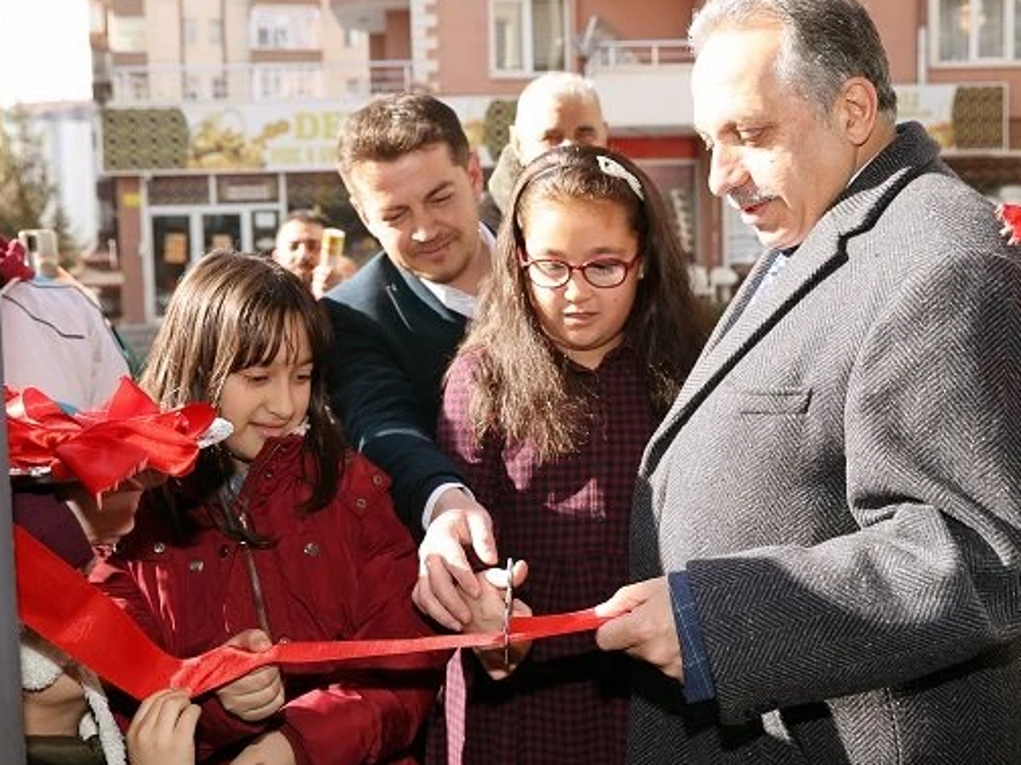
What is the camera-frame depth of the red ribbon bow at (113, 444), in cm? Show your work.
Edge pixels: (7, 453), (223, 436)
Physical span across the view: about 28.1 cm
Apparent span = sqrt((223 - 7)^2 + (453 - 436)^2) = 217 px
Focal length: about 1300 px
Depth = focal length * physical span / apparent span = 1300 * 28.1 / 217 = 168.3 cm
